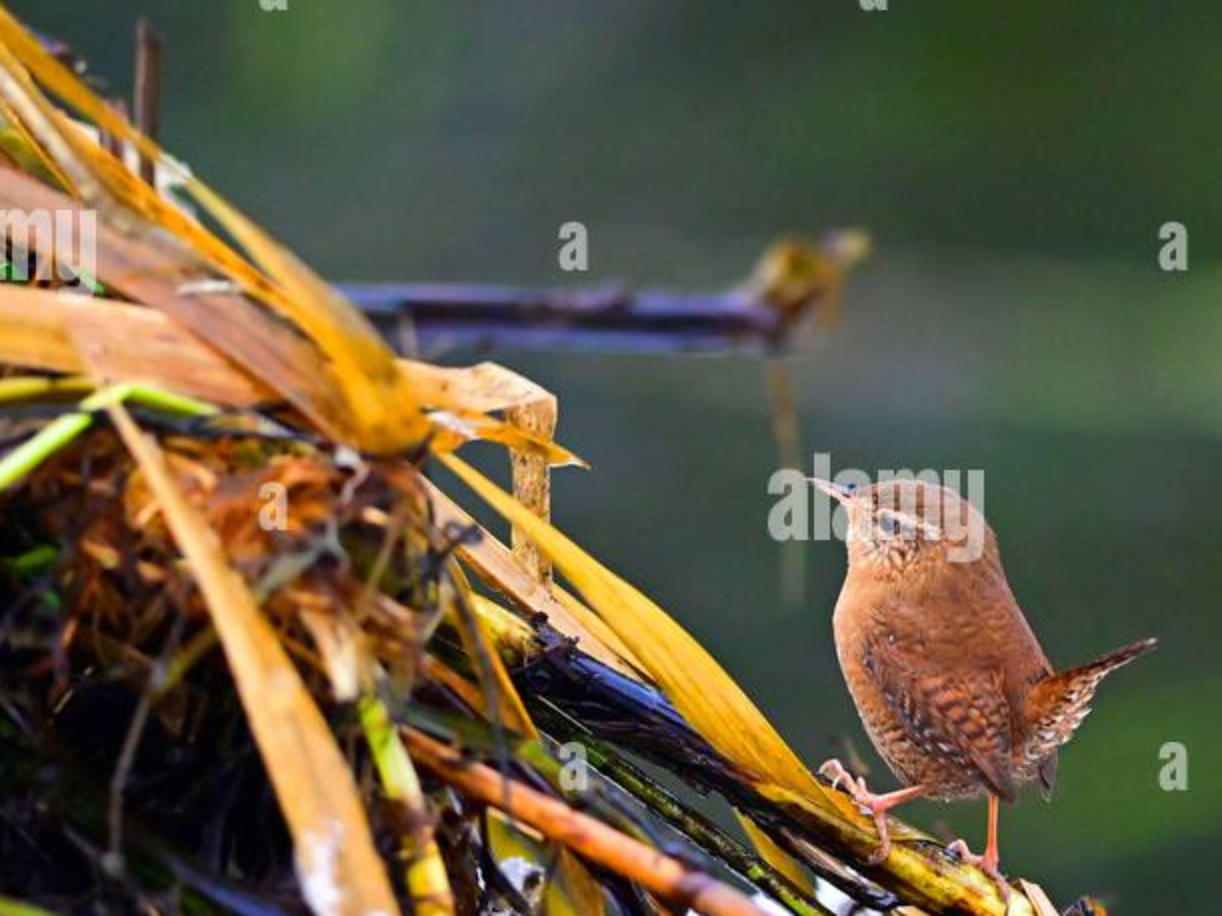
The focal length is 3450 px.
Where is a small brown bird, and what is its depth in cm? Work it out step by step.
Position in the image: (945, 659)
Edge pixels: (887, 483), (997, 877)
Span in the image = √((997 - 887)² + (877 - 483)²) = 409 px
Actual span ≈ 8.5 cm
Depth = focal length · actual span / span in the image = 3450 · 8.5 / 409 = 71.7 cm
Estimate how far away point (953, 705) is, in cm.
69.5
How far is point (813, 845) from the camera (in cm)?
48.0
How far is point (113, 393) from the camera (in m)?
0.417
